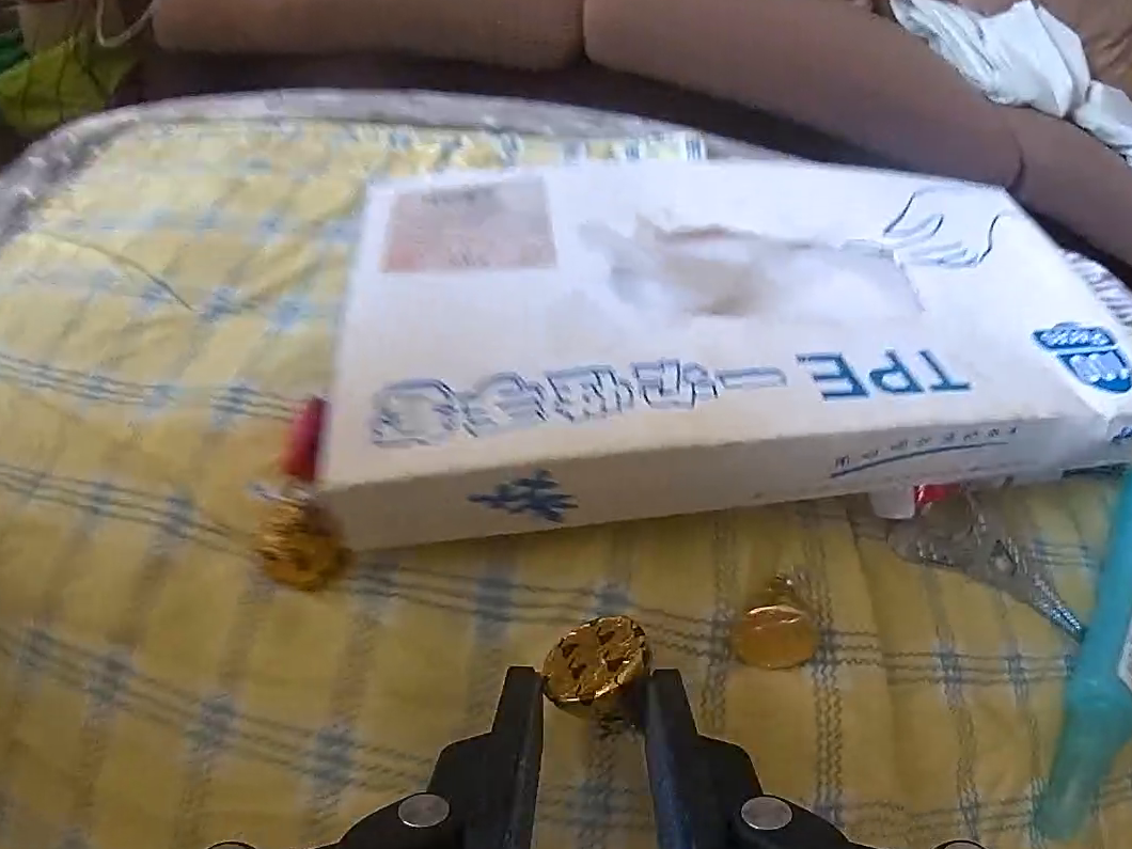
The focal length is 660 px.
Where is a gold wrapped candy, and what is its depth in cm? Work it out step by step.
Position in the image: (598, 665)
Endpoints: (580, 716), (613, 615)
Size in the image = √((613 − 580)² + (716 − 615)²) = 106 px
Real size ≈ 2.1 cm
Depth = focal length × real size / size in the image = 660 × 2.1 / 106 = 13.1 cm
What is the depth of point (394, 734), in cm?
13.3
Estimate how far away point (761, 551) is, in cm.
17.5
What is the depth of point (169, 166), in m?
0.245
